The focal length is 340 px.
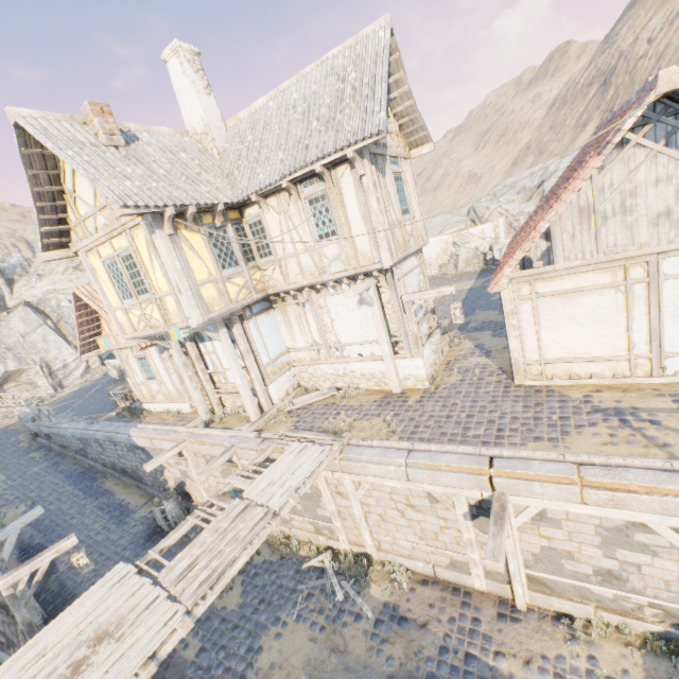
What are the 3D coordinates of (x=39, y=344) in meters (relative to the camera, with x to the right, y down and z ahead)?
(-34.93, 0.56, 39.56)

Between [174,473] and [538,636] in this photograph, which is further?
[174,473]

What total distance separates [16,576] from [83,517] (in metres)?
7.70

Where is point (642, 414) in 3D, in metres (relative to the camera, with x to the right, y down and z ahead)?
(6.22, 1.54, 6.98)

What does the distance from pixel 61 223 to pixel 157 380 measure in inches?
288

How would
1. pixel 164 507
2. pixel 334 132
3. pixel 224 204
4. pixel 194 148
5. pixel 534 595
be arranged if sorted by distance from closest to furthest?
pixel 534 595 < pixel 334 132 < pixel 224 204 < pixel 194 148 < pixel 164 507

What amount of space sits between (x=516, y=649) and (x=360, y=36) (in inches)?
585

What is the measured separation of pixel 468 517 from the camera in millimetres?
7164

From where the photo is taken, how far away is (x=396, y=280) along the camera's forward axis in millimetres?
9969

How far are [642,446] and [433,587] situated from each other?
5546mm

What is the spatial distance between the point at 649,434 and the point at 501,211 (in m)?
22.8

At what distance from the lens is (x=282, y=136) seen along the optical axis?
10055 millimetres

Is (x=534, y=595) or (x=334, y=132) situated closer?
(x=534, y=595)

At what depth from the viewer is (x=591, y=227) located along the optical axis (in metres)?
7.21

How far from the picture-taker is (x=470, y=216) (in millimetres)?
27641

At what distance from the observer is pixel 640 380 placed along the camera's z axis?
7887 mm

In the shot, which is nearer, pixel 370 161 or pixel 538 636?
pixel 538 636

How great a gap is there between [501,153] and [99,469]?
94594mm

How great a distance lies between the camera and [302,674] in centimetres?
727

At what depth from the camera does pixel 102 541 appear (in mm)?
13141

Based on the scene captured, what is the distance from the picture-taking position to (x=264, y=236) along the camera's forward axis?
10844 mm

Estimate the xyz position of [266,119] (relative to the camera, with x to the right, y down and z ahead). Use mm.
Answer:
(-2301, -6971, 10750)

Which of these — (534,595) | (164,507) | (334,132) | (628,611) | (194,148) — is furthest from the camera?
(164,507)
